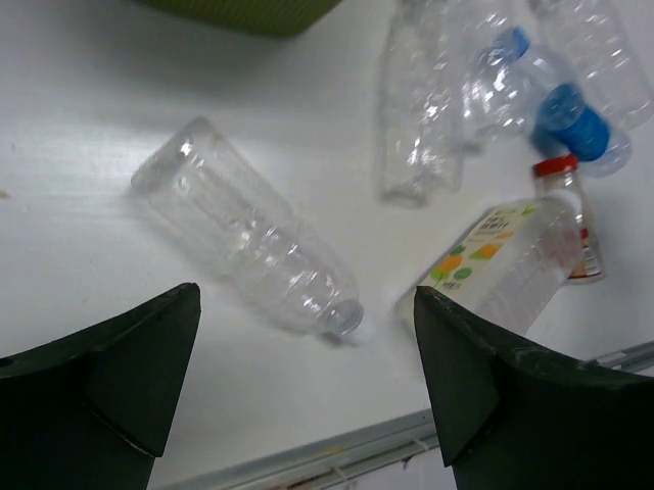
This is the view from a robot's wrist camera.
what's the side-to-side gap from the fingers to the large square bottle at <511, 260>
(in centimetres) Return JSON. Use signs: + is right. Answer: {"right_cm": 17.1}
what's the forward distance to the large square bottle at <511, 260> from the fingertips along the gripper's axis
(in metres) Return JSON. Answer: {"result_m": 0.131}
